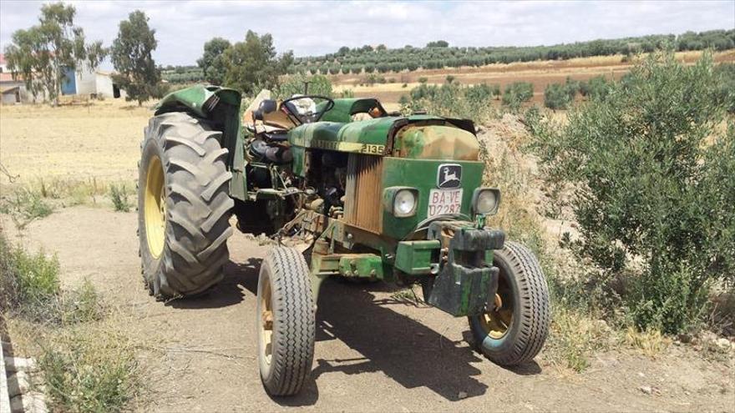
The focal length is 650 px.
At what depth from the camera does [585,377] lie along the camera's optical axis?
15.9 feet

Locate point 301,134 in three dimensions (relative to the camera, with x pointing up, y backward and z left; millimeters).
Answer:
(616, -5551, 569)

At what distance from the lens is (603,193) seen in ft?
20.6

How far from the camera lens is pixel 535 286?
4613 millimetres

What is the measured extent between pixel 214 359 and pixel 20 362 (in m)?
1.30

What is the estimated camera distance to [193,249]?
5551 mm

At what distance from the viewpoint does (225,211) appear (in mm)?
5539

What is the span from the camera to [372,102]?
20.7 feet

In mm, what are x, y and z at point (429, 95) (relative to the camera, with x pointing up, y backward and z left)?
(2891, -16844, -1619)

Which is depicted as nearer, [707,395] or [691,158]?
[707,395]

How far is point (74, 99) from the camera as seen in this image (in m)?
66.0

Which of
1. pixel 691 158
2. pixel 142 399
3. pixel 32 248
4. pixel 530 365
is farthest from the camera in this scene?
pixel 32 248

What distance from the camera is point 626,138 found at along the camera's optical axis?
6.22m

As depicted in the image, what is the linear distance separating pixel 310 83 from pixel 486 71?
57.6m

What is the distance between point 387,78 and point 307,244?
69.0 meters

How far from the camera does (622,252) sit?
20.6ft

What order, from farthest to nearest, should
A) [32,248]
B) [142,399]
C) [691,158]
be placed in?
[32,248] → [691,158] → [142,399]

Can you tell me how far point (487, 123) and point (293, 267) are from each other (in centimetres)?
898

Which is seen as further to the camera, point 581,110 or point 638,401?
point 581,110

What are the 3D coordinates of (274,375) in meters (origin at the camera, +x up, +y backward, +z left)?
(-1.09, -4.15, 0.60)

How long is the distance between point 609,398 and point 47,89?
230ft

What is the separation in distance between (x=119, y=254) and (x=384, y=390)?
479cm

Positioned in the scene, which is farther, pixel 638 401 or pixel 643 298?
pixel 643 298
